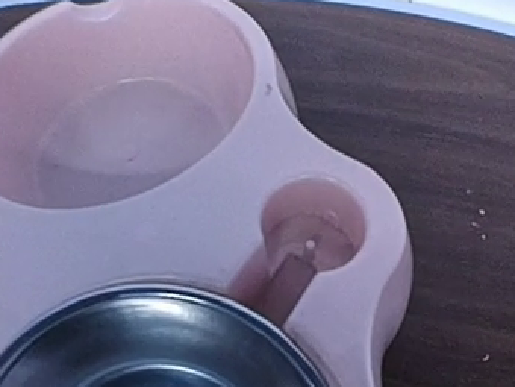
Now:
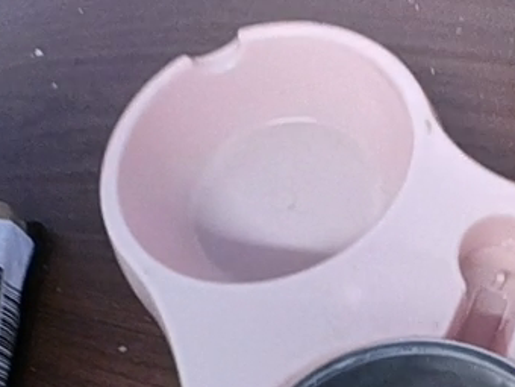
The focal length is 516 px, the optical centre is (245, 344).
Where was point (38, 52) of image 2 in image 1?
out of view
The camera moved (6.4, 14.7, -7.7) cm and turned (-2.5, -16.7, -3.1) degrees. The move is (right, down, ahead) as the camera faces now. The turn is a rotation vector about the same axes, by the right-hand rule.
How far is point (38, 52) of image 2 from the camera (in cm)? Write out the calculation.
Same point in image 1: out of view, so can't triangulate
Depth by eye ≈ 33.4 cm
